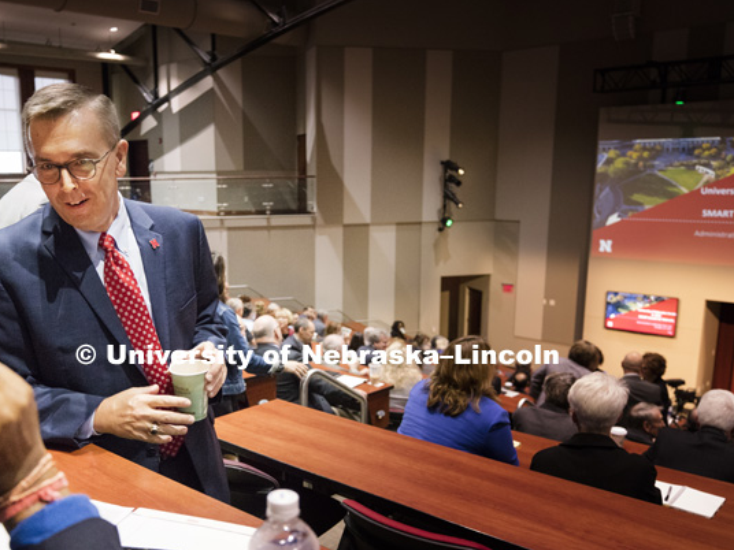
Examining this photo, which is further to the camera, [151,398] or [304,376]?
[304,376]

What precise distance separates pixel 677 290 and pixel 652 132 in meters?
2.56

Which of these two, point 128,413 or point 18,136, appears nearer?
point 128,413

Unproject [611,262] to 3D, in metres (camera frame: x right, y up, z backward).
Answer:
(4.07, 0.18, -11.56)

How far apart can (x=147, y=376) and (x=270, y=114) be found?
12079 millimetres

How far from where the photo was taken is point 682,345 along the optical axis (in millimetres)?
11028

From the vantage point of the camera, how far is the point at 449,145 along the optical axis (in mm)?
12949

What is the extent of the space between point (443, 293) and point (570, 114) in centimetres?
400

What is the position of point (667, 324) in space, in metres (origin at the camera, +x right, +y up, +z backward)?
(4.81, -0.85, -11.10)

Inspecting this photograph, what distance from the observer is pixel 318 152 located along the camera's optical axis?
39.3 ft

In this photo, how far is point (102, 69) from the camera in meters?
13.9

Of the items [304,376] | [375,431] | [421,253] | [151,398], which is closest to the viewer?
[151,398]

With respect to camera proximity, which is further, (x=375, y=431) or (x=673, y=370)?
(x=673, y=370)

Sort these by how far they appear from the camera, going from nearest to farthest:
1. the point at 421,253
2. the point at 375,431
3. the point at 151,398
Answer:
the point at 151,398 < the point at 375,431 < the point at 421,253

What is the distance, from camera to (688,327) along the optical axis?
36.0ft

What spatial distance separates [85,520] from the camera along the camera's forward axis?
24.6 inches

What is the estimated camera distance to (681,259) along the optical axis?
1090 cm

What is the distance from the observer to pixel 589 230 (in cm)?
1213

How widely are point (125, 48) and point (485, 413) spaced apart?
13443mm

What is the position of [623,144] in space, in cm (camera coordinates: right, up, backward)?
(413, 209, -1137)

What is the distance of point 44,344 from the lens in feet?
4.51

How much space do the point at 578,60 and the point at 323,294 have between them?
6.06 metres

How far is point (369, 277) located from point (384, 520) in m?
10.8
